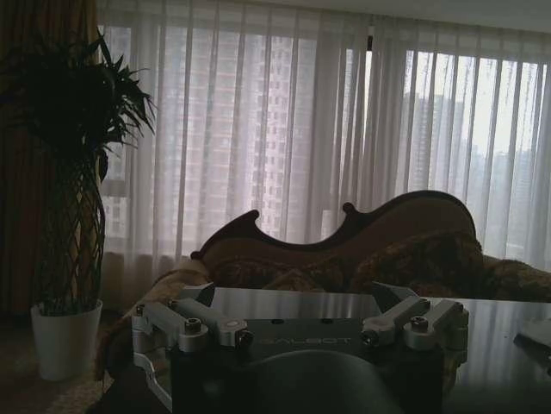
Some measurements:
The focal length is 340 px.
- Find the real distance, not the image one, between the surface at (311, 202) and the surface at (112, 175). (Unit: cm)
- Straight line: 148.0cm.
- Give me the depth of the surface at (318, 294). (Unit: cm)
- Close to 71.7cm.
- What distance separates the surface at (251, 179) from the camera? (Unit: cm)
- Roughly 251.5cm.
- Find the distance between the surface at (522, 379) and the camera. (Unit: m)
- I'd say 0.428m.
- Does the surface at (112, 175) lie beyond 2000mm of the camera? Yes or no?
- Yes.
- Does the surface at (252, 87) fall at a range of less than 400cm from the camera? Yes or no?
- Yes.
